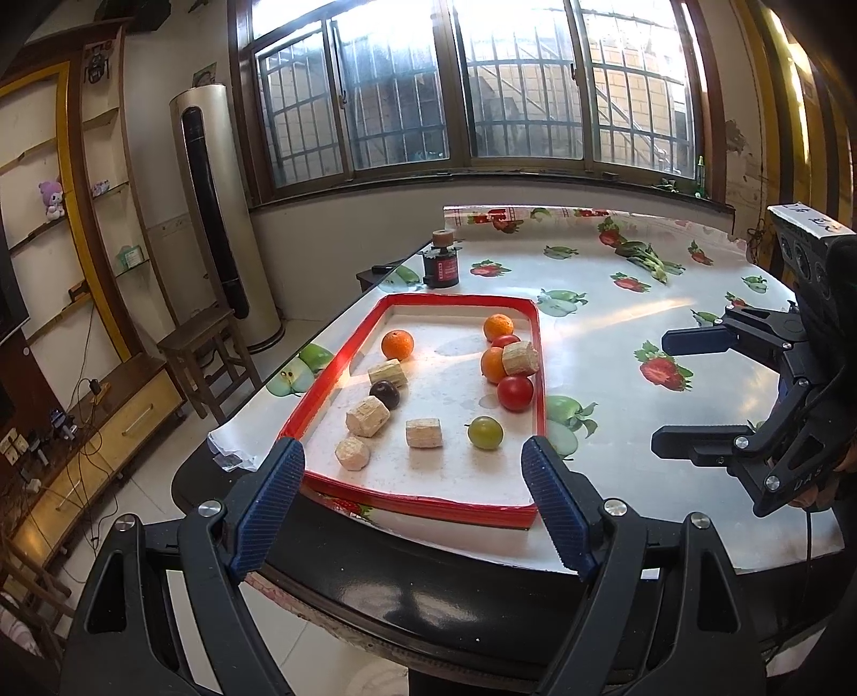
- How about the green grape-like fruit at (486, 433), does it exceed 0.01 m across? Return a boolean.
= true
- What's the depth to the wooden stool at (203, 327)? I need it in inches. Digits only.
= 51.6
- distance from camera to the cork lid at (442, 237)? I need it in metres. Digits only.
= 0.504
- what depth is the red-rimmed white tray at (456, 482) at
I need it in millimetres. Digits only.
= 232
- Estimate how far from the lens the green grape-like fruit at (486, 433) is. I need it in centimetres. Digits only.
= 24.4
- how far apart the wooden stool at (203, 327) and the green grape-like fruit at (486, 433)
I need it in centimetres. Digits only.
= 148.4
